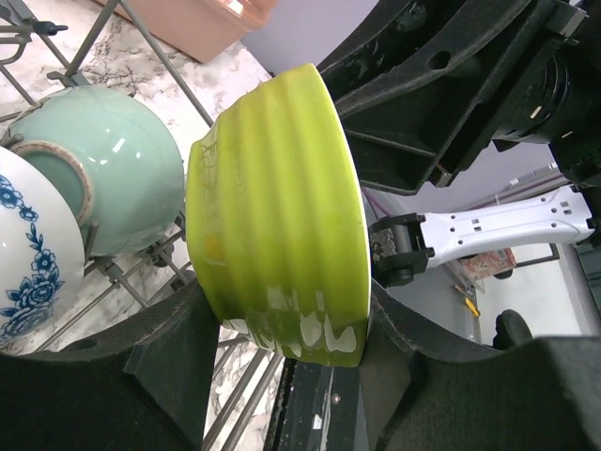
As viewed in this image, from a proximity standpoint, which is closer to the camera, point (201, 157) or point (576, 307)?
point (201, 157)

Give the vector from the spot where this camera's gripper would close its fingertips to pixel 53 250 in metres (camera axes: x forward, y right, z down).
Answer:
(0.035, -0.119, -0.009)

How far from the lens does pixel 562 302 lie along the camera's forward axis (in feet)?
7.243

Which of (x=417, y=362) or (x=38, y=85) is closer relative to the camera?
(x=417, y=362)

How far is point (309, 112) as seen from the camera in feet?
0.342

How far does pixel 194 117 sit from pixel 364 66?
0.342m

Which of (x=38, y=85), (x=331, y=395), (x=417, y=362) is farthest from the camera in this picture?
(x=331, y=395)

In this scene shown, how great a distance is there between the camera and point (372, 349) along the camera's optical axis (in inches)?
4.03

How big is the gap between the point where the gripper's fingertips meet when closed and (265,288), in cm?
4.3

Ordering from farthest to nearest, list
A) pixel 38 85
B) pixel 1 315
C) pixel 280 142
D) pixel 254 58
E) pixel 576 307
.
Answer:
1. pixel 576 307
2. pixel 254 58
3. pixel 38 85
4. pixel 1 315
5. pixel 280 142

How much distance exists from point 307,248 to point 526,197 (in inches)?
30.01

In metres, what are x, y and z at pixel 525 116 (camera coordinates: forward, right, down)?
(0.192, 0.117, -0.060)

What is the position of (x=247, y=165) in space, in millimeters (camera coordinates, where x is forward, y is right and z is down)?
(105, -16, -18)

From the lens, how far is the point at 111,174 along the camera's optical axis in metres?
0.215

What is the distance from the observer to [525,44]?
0.468 ft

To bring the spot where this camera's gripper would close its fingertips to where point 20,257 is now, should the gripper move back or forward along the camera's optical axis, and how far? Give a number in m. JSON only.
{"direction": "forward", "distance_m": 0.021}

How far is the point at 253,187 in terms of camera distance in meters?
0.103

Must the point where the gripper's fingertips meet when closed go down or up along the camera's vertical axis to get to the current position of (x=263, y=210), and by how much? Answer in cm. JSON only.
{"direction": "up", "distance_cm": 2.4}

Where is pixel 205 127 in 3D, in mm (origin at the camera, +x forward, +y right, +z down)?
(471, -126, -132)

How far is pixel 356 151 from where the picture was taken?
16.9cm

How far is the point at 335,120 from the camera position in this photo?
10.2 centimetres

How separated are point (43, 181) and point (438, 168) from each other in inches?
7.96

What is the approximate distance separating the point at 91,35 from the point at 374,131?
0.210 meters

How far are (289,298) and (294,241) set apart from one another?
18 millimetres

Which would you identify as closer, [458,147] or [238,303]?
[238,303]

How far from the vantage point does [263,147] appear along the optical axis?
10.5 centimetres

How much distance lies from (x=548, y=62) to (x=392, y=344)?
0.605 feet
